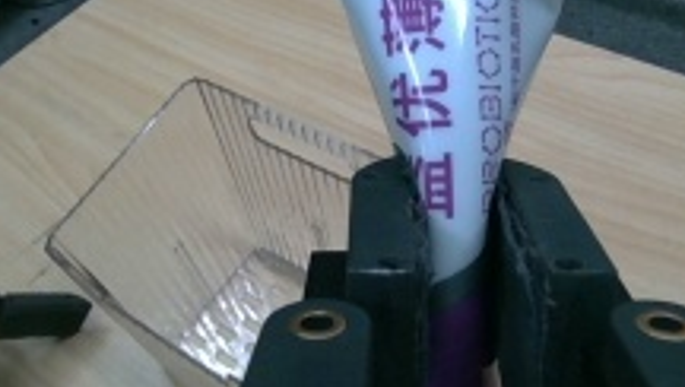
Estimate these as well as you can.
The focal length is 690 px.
(1) Next: depth of the spot at (223, 344) minus depth of the spot at (505, 375). Reply in plain English.
Solution: The gap is 25.6 cm.
(2) Next: depth of the spot at (65, 39) minus depth of the spot at (58, 160). Reply in plain English.
Solution: The gap is 7.5 cm.
(3) Next: depth of the spot at (195, 26) minus depth of the spot at (445, 103). Reply in plain English.
Solution: The gap is 41.3 cm.
(4) Estimate how far from the lens the spot at (505, 318) is. Reply in plain English.
Solution: About 8.9 cm from the camera.
(5) Next, the distance between the spot at (505, 318) and the spot at (445, 103). Reply in plain English.
Solution: Best guess: 2.9 cm.
(6) Please estimate how far the spot at (195, 26) lies from the spot at (223, 344). Reply in plain English.
Solution: roughly 25.0 cm
